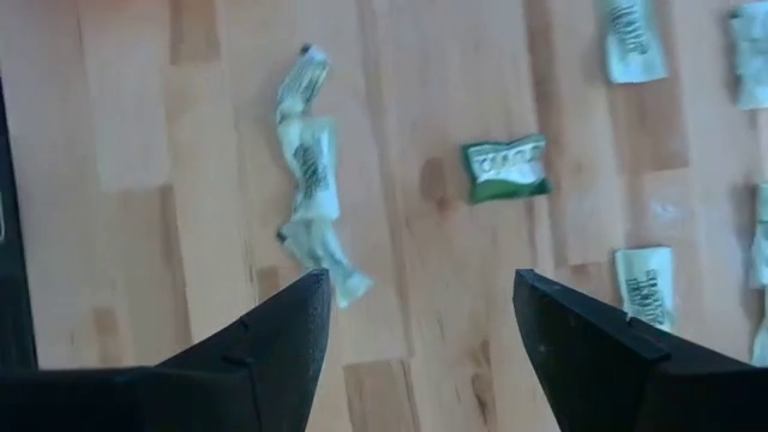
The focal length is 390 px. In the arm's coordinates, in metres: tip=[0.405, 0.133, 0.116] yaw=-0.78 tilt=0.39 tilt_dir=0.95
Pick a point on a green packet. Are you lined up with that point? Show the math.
Green packet: at (502, 163)
Where the gripper would land: (420, 254)
Error right in the picture ≈ 0.047 m
Error up in the picture ≈ 0.053 m
Picture right, in the arm's axes = (cos(yaw), sin(yaw)) = (cos(-0.78), sin(-0.78)) = (0.711, -0.703)
Picture up, in the arm's axes = (-sin(yaw), cos(yaw)) = (0.703, 0.711)
Move = error right · picture right + error up · picture up = 0.047 · (0.711, -0.703) + 0.053 · (0.703, 0.711) = (0.071, 0.005) m
Goal = tip + move = (0.405, 0.133) + (0.071, 0.005) = (0.476, 0.138) m
Length of the move = √(0.071² + 0.005²) = 0.071 m
Lined up (within 0.02 m)? 0.071 ≥ 0.02, so no
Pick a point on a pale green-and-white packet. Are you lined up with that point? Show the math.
Pale green-and-white packet: at (643, 264)
Where the gripper would land: (420, 254)
Error right in the picture ≈ 0.131 m
Error up in the picture ≈ -0.005 m
Picture right, in the arm's axes = (cos(yaw), sin(yaw)) = (cos(-0.78), sin(-0.78)) = (0.711, -0.703)
Picture up, in the arm's axes = (-sin(yaw), cos(yaw)) = (0.703, 0.711)
Move = error right · picture right + error up · picture up = 0.131 · (0.711, -0.703) + (-0.005) · (0.703, 0.711) = (0.090, -0.096) m
Goal = tip + move = (0.405, 0.133) + (0.090, -0.096) = (0.495, 0.037) m
Length of the move = √(0.090² + (-0.096)²) = 0.132 m
Lined up (within 0.02 m)? 0.132 ≥ 0.02, so no
